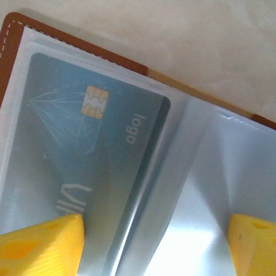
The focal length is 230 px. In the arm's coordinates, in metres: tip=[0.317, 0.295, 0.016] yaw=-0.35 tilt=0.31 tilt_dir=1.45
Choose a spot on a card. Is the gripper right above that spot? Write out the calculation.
Card: pixel (80, 167)
Where the gripper would land: (156, 225)
Error right in the image: about -0.030 m
Error up in the image: about 0.025 m
Image right, in the arm's axes = (cos(yaw), sin(yaw)) = (cos(-0.35), sin(-0.35)) = (0.939, -0.343)
Image up, in the arm's axes = (-sin(yaw), cos(yaw)) = (0.343, 0.939)
Move = error right * image right + error up * image up = -0.030 * (0.939, -0.343) + 0.025 * (0.343, 0.939) = (-0.020, 0.034) m
Goal = tip + move = (0.317, 0.295) + (-0.020, 0.034) = (0.297, 0.329) m
Distance to move = sqrt((-0.020)^2 + 0.034^2) = 0.039 m
Lined up (within 0.02 m)? 0.039 >= 0.02, so no
